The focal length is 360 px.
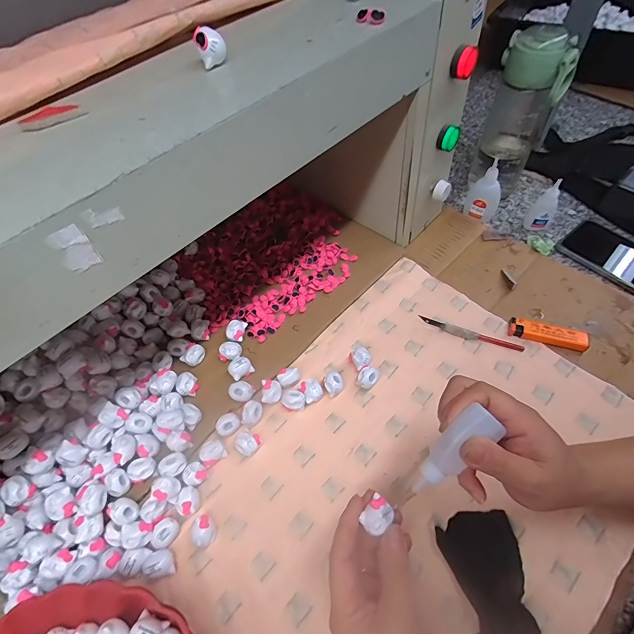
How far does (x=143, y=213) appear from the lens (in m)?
0.212

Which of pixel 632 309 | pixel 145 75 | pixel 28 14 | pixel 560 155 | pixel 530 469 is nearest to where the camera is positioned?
pixel 530 469

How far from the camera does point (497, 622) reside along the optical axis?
0.275 meters

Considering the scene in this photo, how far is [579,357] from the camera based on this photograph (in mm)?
400

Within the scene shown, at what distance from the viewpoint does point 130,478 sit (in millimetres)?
345

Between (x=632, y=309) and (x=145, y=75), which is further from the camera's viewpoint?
(x=632, y=309)

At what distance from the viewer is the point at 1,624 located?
10.71 inches

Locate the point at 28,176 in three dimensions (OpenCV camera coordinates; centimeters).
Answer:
(-16.4, -8.0, 20.7)

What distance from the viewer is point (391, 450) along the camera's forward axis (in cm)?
36.7

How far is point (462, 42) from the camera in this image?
34.3 cm

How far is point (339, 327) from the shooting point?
45.8 centimetres

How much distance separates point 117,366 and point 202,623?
0.252 m

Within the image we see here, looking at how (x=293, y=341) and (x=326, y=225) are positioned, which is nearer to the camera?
(x=293, y=341)

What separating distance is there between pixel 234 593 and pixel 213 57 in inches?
16.77

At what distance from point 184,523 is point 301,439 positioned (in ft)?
0.434

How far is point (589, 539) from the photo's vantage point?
0.308m

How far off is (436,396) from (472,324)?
0.343ft

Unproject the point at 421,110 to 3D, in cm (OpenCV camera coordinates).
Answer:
(10.5, -20.6, 36.6)

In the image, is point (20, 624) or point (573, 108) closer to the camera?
point (20, 624)

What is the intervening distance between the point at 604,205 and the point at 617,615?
46.8cm

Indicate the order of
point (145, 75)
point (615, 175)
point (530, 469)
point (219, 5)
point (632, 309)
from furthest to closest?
point (615, 175) → point (632, 309) → point (219, 5) → point (145, 75) → point (530, 469)

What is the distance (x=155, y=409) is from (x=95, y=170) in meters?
0.257

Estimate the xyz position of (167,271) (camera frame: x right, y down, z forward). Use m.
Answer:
(-0.199, -0.060, 0.483)
